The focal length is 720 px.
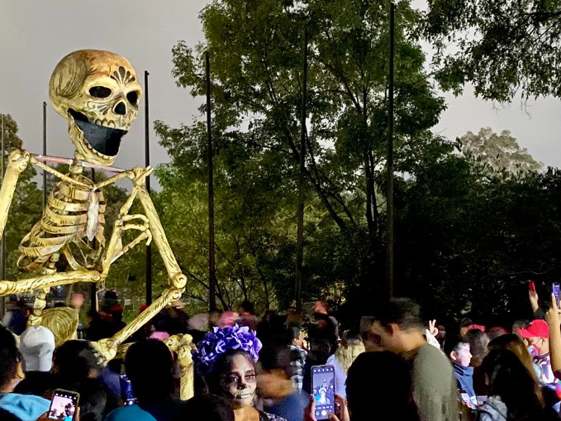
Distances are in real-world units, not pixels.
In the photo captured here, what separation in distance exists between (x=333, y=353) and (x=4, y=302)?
20310 millimetres

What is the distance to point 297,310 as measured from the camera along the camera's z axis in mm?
14880

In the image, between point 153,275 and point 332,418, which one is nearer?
point 332,418

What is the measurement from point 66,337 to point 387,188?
9403 millimetres

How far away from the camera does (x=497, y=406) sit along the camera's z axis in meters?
4.46

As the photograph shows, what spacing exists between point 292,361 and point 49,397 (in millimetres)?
2079

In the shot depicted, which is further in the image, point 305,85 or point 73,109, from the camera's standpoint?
point 305,85

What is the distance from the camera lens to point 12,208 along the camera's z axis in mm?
33018

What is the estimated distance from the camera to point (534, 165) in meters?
64.5

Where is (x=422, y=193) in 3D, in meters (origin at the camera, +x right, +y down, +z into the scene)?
(4.07, -0.47, 20.55)

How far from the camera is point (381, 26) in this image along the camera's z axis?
2184 cm

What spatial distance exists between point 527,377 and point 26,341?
4574mm

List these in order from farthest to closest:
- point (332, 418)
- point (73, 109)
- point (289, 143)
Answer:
point (289, 143)
point (73, 109)
point (332, 418)

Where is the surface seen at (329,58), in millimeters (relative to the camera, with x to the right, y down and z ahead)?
(1498, -4663, 22261)

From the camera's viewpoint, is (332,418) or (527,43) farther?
(527,43)

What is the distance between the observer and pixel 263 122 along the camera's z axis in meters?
23.3

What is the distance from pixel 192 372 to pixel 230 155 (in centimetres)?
1675

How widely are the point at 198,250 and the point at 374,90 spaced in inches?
378

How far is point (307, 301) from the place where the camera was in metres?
22.6

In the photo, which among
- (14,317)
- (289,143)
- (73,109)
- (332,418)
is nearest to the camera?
(332,418)

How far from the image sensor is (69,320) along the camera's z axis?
7.89 m

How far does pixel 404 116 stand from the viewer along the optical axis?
20.6 meters

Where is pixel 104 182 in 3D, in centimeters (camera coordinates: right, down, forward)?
(-208, -33, 851)
